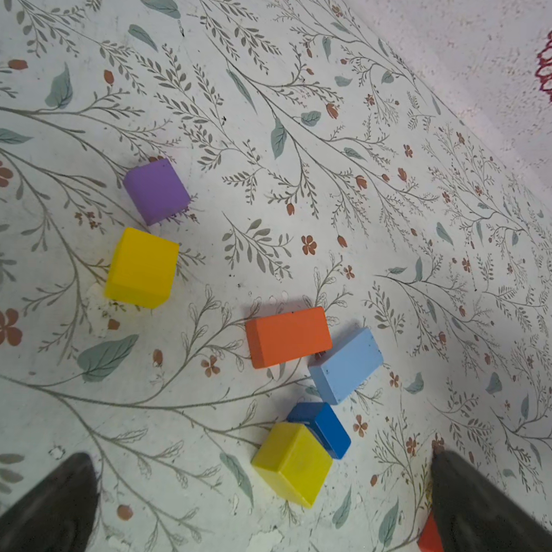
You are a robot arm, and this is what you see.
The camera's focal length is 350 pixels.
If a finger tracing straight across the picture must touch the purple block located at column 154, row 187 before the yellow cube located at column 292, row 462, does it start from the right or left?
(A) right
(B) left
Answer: B
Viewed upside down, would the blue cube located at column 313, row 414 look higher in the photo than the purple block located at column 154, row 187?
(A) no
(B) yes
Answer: B
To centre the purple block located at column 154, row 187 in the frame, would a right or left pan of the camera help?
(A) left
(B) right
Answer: A
